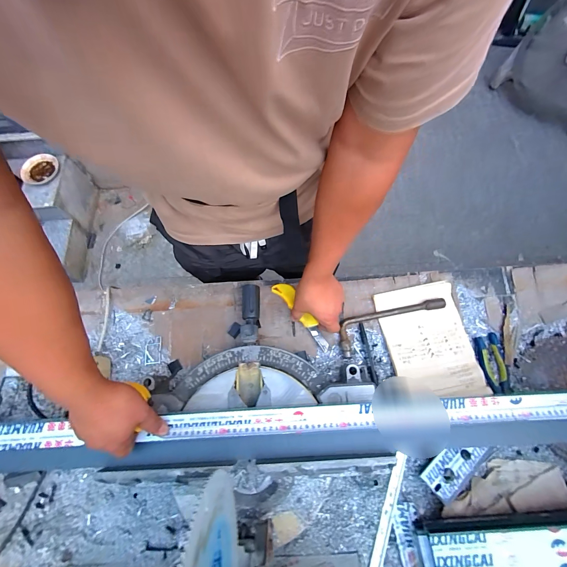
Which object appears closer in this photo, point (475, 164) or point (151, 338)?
point (151, 338)

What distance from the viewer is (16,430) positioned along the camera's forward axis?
1.544 feet

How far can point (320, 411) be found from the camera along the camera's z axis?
1.532 feet

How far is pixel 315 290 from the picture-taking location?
0.511 meters

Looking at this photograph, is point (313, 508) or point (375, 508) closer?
point (313, 508)

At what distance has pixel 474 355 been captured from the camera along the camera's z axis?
0.595 meters

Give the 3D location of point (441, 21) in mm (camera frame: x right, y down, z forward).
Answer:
(104, -173, 182)

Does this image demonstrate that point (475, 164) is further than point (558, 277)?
Yes

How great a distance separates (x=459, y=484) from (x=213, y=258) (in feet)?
2.229

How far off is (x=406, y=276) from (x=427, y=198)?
1.109m

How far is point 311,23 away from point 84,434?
0.521 metres

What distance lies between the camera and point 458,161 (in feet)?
5.333

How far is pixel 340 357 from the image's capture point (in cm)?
60.6

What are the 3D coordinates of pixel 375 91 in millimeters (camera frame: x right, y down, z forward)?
(80, -167, 240)

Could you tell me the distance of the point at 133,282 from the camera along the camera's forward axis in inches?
55.32

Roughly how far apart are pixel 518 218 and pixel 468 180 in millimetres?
331

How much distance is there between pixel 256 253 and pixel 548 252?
4.998ft

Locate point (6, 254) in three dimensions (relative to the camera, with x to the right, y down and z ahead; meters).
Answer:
(-0.249, -0.026, 0.248)

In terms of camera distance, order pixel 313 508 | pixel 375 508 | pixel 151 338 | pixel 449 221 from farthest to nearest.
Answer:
pixel 449 221 → pixel 151 338 → pixel 375 508 → pixel 313 508

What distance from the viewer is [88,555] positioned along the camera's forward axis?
500 mm

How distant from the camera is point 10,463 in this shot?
2.033 ft

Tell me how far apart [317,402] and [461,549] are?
31.4 centimetres

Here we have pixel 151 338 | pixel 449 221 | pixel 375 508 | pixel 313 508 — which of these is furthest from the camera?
pixel 449 221
